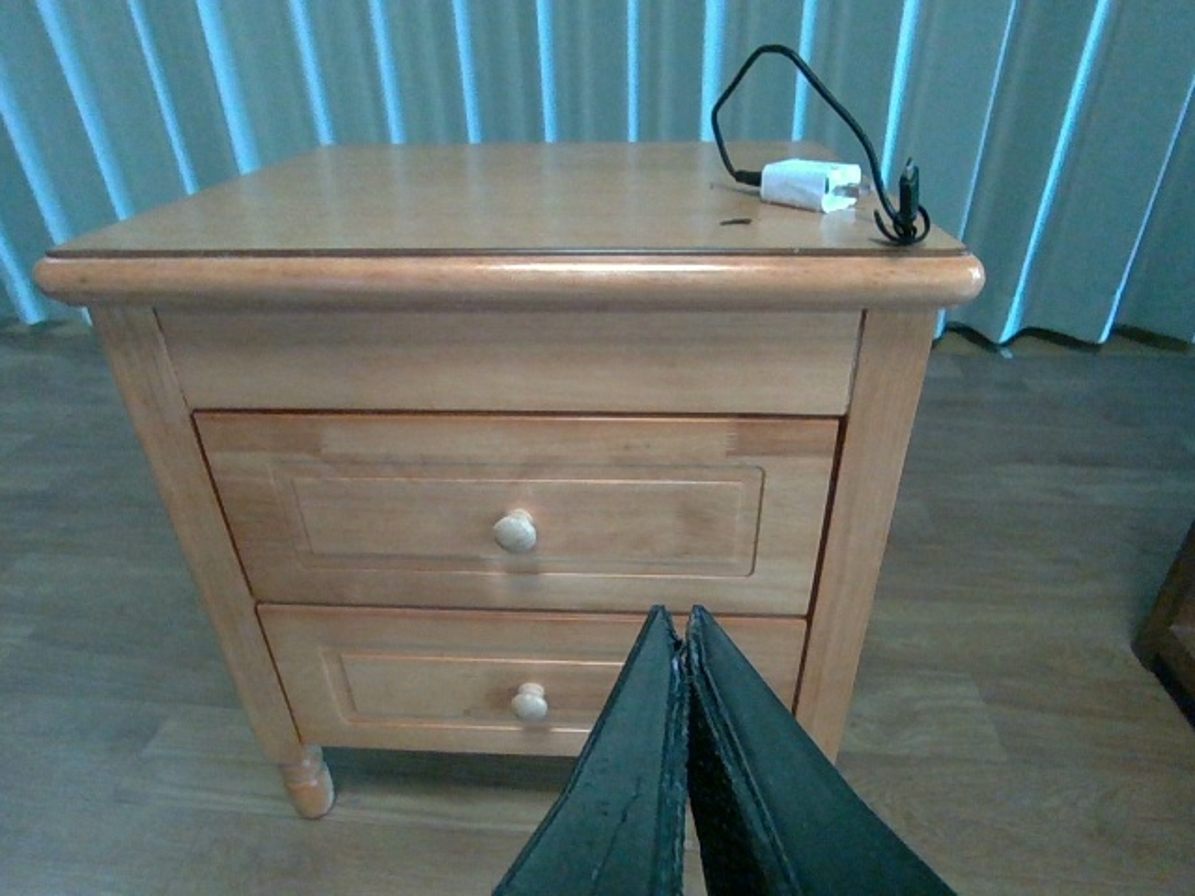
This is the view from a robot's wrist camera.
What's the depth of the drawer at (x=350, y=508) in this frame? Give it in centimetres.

Approx. 45.5 cm.

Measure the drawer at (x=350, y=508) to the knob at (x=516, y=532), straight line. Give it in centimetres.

Approx. 10.6 cm.

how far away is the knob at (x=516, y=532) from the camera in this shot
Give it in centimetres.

Approx. 43.8 cm.

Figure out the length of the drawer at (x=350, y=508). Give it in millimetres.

Approx. 366 mm.

